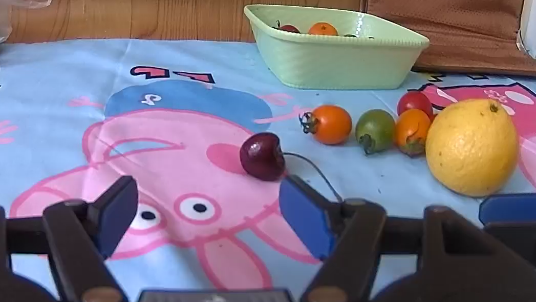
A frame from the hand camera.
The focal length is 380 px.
The distance from the camera to the red tomato @ [419, 99] is 0.278 meters.
A grasp on the dark cherry @ [260, 153] requires a jaw opening of about 0.024 meters.
The green basket lies at roughly 0.327 meters from the camera.
As the crow flies, the green basket @ [377, 53] to the big yellow citrus @ [473, 139] is 0.155 meters.
Relative to the camera, the dark cherry @ [260, 153] sits at a depth of 0.216 meters.
